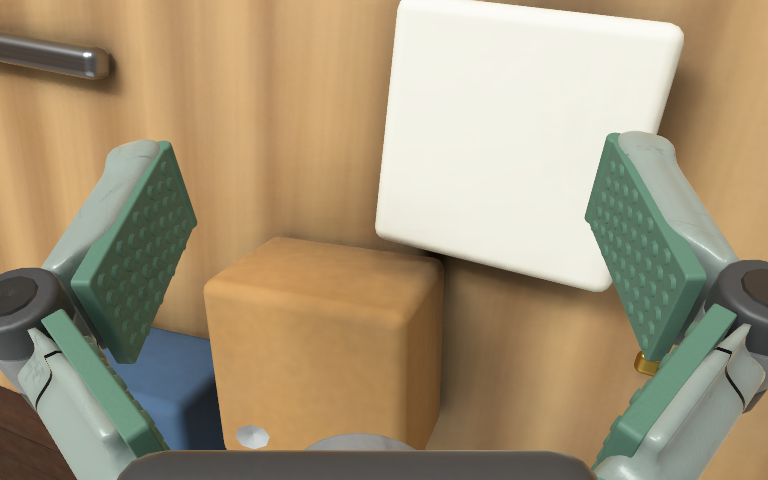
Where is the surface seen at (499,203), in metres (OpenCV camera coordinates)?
(0.038, -0.012, 0.189)

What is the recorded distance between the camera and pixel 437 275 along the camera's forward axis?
219 millimetres

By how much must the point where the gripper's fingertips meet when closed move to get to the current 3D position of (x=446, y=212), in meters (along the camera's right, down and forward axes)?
(0.021, 0.005, 0.061)

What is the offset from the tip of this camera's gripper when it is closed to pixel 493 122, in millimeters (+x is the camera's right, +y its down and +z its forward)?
(34, -22, 45)

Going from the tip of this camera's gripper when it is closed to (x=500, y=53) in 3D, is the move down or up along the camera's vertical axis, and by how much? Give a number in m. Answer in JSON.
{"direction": "up", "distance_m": 0.042}

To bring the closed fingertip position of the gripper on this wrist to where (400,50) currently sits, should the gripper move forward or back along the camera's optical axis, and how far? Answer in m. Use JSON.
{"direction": "forward", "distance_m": 0.048}

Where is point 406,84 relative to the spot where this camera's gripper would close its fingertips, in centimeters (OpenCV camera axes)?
(0.6, -3.6, 5.1)

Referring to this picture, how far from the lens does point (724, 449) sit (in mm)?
216

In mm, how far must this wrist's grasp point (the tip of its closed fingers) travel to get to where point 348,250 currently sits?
103

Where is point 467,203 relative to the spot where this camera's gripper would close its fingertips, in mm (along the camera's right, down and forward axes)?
(27, 2, 57)

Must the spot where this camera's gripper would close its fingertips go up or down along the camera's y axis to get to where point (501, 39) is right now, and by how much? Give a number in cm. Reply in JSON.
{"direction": "up", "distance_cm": 4.5}

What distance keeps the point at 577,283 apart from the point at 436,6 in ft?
0.326

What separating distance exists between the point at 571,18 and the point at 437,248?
0.278ft

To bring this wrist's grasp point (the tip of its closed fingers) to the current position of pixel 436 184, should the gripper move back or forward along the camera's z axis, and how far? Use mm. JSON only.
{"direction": "forward", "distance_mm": 59}

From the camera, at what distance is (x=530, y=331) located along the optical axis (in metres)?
0.228

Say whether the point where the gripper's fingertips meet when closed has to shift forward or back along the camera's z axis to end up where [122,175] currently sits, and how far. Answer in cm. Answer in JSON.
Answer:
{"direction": "back", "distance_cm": 1.8}

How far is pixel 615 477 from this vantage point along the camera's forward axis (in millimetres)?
77

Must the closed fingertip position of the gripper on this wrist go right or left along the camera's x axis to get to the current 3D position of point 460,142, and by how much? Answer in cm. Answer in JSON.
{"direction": "right", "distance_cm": 2.4}

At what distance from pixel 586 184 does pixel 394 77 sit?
70 millimetres

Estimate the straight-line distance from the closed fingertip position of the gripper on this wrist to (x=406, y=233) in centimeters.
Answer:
7.1
